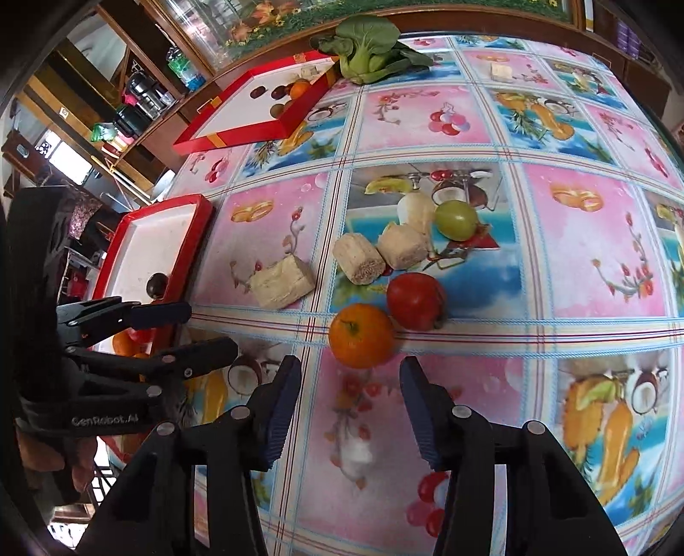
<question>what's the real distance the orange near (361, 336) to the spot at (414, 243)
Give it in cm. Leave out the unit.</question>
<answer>6.1</answer>
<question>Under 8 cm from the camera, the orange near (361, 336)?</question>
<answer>no</answer>
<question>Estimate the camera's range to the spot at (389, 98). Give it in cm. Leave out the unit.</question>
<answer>23.8</answer>
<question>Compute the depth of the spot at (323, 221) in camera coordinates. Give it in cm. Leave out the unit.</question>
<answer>19.9</answer>
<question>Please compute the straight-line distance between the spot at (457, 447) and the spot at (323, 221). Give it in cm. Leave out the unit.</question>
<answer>17.8</answer>
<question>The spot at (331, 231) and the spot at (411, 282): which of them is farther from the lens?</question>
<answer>spot at (331, 231)</answer>
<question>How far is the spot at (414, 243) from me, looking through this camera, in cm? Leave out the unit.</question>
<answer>14.4</answer>
